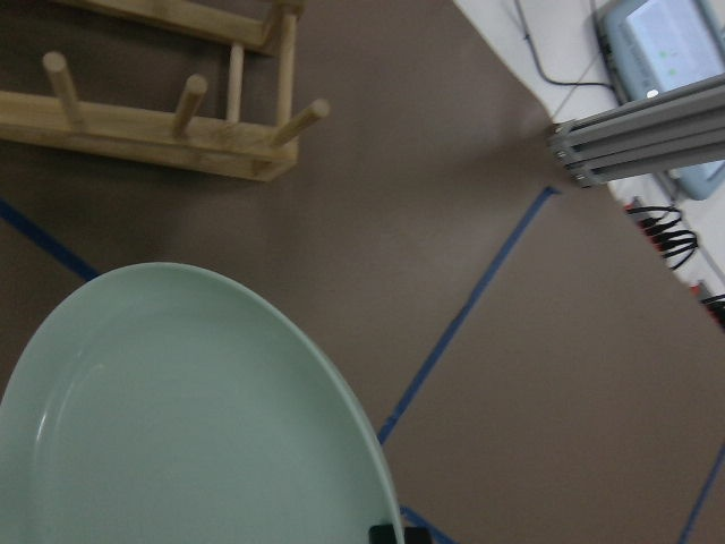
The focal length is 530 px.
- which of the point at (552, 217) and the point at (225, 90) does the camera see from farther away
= point at (552, 217)
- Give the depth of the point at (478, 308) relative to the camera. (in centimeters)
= 46.9
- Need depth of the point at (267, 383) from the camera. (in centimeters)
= 19.3
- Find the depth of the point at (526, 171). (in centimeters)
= 49.1
